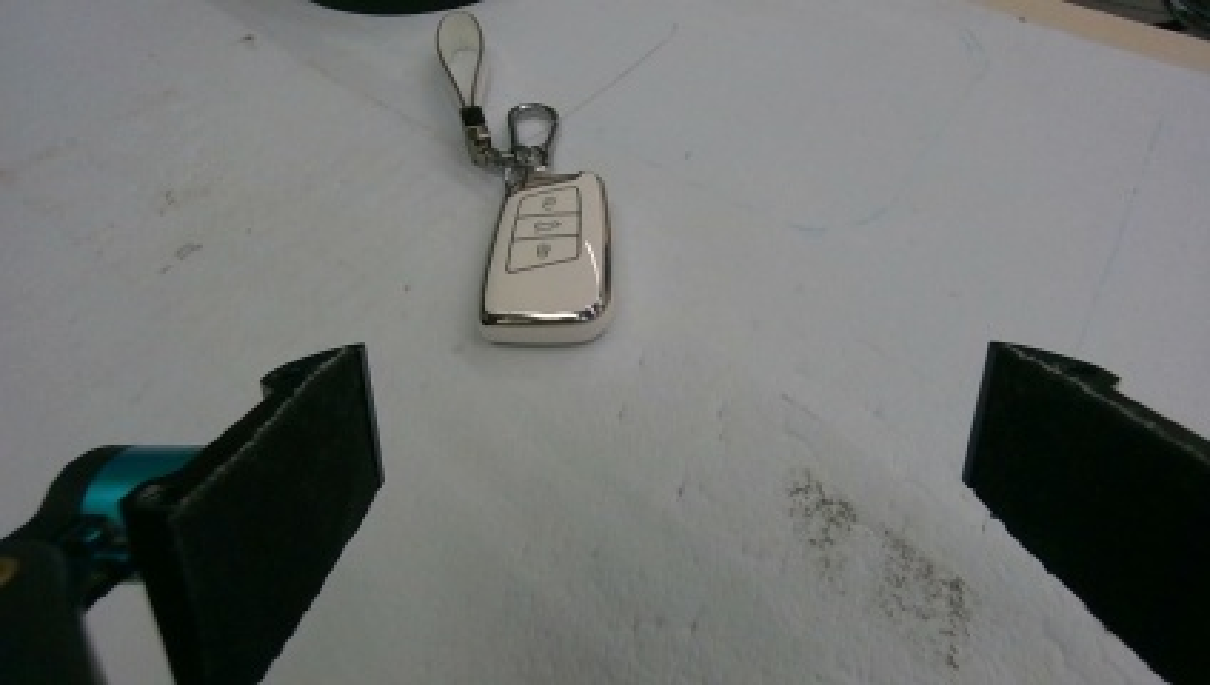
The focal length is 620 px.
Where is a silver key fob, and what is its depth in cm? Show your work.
Pixel: (549, 303)
Edges: (490, 261), (610, 257)
Size in pixels = √((610 - 490)² + (261 - 257)²) = 120 px
True size ≈ 3.7 cm
Distance = focal length × true size / size in pixels = 620 × 3.7 / 120 = 19.1 cm
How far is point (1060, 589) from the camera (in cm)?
14.8
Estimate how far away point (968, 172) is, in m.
0.24
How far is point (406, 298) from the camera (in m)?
0.20
